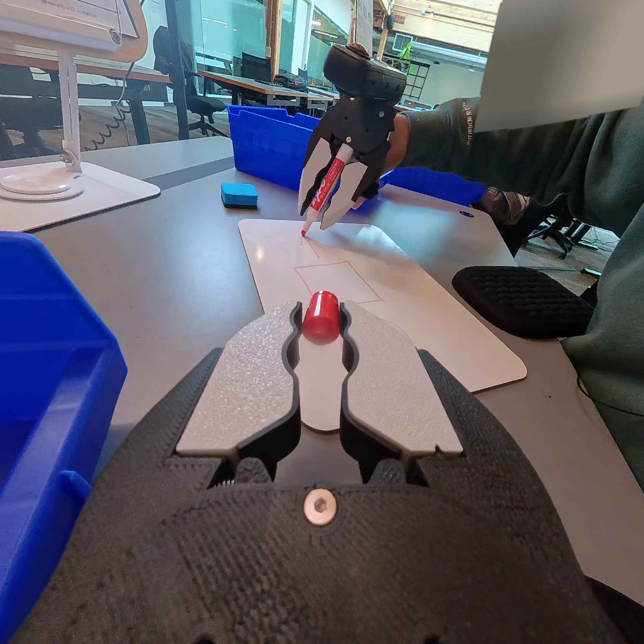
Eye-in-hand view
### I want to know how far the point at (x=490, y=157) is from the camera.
14.1 inches

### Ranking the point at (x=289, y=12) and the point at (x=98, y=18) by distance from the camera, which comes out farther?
The point at (x=289, y=12)

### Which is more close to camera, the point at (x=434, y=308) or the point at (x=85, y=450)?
The point at (x=85, y=450)

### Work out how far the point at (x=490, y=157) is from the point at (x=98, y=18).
18.8 inches

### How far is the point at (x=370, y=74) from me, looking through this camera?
9.3 inches

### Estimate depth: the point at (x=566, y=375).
10.3 inches

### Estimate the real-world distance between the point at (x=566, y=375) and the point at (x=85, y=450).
14.4 inches

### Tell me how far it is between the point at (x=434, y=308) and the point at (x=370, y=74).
9.0 inches

